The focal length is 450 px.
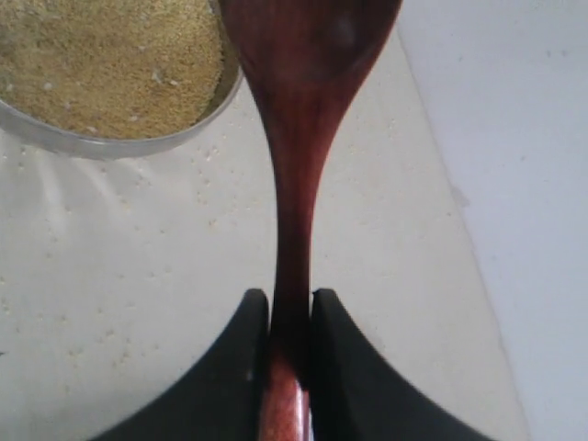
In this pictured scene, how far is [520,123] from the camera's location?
0.35m

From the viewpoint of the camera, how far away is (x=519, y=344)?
1.248ft

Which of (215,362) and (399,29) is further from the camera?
(399,29)

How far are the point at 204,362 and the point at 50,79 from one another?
16.5cm

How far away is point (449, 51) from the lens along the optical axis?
1.278ft

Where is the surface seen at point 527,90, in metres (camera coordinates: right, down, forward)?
(0.177, -0.083, 0.344)

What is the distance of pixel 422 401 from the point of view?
0.07 meters

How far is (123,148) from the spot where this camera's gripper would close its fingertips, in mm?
106

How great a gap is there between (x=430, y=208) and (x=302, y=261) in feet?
1.00

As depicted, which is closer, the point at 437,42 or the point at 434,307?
the point at 434,307

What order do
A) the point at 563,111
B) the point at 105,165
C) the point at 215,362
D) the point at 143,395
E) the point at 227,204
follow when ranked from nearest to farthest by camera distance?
the point at 215,362, the point at 143,395, the point at 105,165, the point at 227,204, the point at 563,111

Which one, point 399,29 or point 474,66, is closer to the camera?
point 474,66

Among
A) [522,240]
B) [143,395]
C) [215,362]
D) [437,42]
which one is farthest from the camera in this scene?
[437,42]

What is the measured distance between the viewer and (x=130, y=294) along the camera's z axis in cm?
23.1

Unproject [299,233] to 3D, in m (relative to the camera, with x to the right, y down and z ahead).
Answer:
(0.001, 0.007, 0.101)

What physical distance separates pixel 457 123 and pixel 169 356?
30.0 centimetres

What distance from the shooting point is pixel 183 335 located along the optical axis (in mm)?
240

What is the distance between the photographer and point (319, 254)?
304 mm

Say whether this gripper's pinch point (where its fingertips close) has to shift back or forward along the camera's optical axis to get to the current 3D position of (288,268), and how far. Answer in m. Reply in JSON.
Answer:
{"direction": "back", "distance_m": 0.019}

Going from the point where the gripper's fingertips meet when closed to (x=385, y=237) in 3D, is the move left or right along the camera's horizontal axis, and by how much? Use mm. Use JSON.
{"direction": "right", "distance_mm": 71}

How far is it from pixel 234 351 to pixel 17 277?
0.17 meters

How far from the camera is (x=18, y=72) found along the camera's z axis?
0.615 feet

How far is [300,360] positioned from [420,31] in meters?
0.38

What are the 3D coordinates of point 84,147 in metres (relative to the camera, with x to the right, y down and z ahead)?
(-0.080, -0.021, 0.176)

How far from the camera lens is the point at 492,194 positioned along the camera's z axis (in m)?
0.38

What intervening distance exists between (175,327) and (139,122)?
0.351ft

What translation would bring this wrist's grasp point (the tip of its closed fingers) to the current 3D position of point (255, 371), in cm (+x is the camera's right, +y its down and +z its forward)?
(-0.6, -0.2, -3.9)
